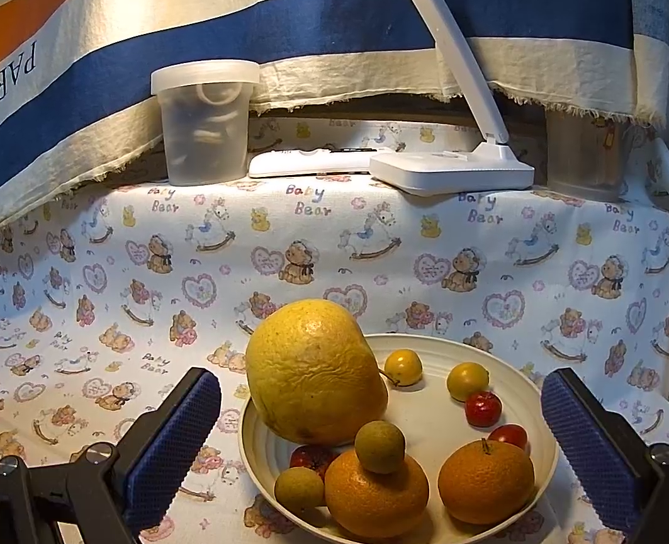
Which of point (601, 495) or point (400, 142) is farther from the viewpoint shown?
point (400, 142)

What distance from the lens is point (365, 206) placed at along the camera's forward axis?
28.6cm

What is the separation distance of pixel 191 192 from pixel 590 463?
1.048ft

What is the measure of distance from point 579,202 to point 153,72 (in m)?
0.401

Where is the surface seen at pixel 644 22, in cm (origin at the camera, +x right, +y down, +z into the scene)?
(19.6, -16.4, 14.9)

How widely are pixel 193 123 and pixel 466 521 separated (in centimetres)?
34.1

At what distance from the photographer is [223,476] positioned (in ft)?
0.666

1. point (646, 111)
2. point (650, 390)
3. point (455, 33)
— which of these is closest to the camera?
point (646, 111)

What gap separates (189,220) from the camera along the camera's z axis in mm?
307

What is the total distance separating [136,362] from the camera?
0.312 meters

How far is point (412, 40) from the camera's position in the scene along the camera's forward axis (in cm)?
33.3

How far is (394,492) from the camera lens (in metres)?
0.148

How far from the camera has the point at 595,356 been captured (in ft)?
0.856

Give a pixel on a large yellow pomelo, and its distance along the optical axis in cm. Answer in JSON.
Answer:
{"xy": [313, 371], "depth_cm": 18.7}

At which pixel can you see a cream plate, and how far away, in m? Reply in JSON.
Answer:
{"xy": [510, 400], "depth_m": 0.241}

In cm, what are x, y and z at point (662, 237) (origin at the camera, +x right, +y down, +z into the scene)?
(28.9, -2.9, 25.1)

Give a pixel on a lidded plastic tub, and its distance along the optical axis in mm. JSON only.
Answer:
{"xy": [206, 121], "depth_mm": 299}

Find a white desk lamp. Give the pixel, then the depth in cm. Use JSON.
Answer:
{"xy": [450, 169], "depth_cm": 26.3}

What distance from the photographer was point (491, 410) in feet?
0.744

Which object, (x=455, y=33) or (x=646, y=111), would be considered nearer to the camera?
(x=646, y=111)

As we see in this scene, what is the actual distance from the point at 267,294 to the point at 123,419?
15.9cm
